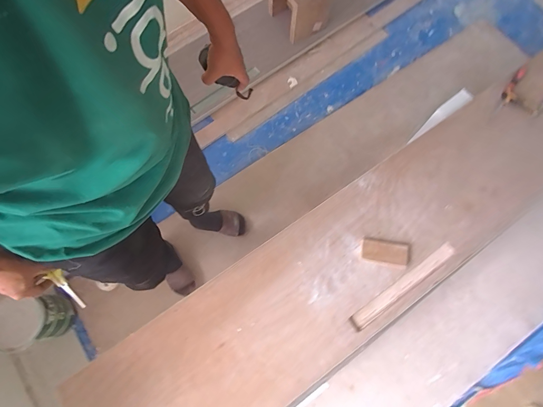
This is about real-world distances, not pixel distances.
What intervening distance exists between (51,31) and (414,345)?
4.404 feet

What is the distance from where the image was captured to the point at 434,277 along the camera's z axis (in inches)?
35.60

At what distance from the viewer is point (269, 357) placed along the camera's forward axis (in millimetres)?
850

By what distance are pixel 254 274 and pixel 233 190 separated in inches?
19.33

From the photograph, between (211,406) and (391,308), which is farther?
(391,308)

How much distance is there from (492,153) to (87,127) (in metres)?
1.21

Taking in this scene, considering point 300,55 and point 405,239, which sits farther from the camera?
point 300,55

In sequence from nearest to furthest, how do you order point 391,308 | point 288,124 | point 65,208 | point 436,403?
point 65,208 < point 391,308 < point 436,403 < point 288,124

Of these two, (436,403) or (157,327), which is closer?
(157,327)

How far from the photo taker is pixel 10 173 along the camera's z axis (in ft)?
0.80

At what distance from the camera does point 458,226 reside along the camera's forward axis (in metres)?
0.95

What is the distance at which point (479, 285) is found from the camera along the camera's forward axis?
120.6 cm

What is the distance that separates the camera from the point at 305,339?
0.86m

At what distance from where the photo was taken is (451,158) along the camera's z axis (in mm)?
1050

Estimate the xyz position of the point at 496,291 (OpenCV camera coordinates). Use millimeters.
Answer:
(896, 352, 1198)

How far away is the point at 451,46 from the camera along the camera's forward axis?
1.54 meters

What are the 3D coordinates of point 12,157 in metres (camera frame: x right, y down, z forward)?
(-0.200, -0.036, 0.232)

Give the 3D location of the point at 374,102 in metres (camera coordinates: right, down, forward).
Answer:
(0.508, -0.497, 1.481)

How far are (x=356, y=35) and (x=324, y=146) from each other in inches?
27.01

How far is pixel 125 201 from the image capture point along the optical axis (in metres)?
0.47

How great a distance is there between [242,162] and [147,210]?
90.2 cm

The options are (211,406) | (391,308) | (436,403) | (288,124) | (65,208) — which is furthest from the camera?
(288,124)

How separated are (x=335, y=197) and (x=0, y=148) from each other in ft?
2.91
